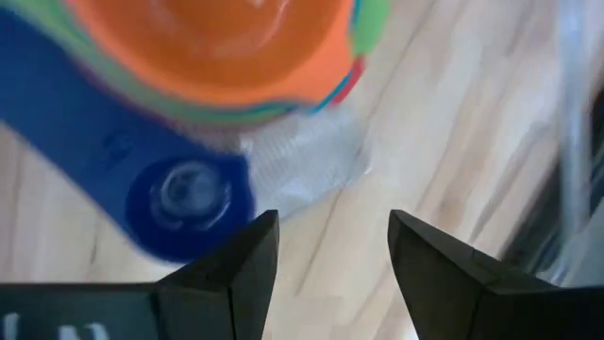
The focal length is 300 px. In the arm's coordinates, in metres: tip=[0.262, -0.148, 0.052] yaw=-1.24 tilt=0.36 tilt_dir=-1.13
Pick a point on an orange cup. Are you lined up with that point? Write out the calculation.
Orange cup: pixel (222, 42)
Spot straight below the gripper: (285, 174)
Offset right in the image ≈ -0.029 m
Offset up in the image ≈ 0.064 m
Image right, in the arm's axes = (cos(yaw), sin(yaw)) = (cos(-1.24), sin(-1.24)) = (0.325, -0.946)
Image up, in the arm's axes = (-sin(yaw), cos(yaw)) = (0.946, 0.325)
Move = offset right · image right + offset up · image up = -0.029 · (0.325, -0.946) + 0.064 · (0.946, 0.325) = (0.051, 0.048) m
Target = tip + move = (0.262, -0.148) + (0.051, 0.048) = (0.313, -0.100) m
Distance to move = √(0.051² + 0.048²) = 0.070 m
Lined up (within 0.02 m)? 0.070 ≥ 0.02, so no
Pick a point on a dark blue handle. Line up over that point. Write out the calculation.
Dark blue handle: pixel (114, 179)
Spot straight below the gripper: (285, 174)
Offset right in the image ≈ -0.079 m
Offset up in the image ≈ 0.006 m
Image right, in the arm's axes = (cos(yaw), sin(yaw)) = (cos(-1.24), sin(-1.24)) = (0.325, -0.946)
Image up, in the arm's axes = (-sin(yaw), cos(yaw)) = (0.946, 0.325)
Move = offset right · image right + offset up · image up = -0.079 · (0.325, -0.946) + 0.006 · (0.946, 0.325) = (-0.020, 0.077) m
Target = tip + move = (0.262, -0.148) + (-0.020, 0.077) = (0.242, -0.071) m
Distance to move = √((-0.020)² + 0.077²) = 0.080 m
Lined up already (within 0.02 m)? 0.080 ≥ 0.02, so no
